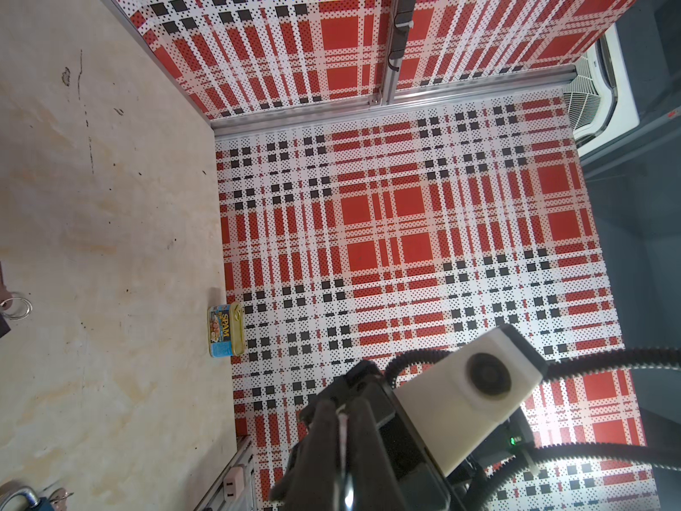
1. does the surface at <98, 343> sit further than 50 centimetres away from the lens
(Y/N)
N
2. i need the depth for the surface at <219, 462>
55.1 centimetres
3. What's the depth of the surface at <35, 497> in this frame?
24.5 centimetres
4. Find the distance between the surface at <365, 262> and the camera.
73.4 centimetres
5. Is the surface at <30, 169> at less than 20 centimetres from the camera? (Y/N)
N
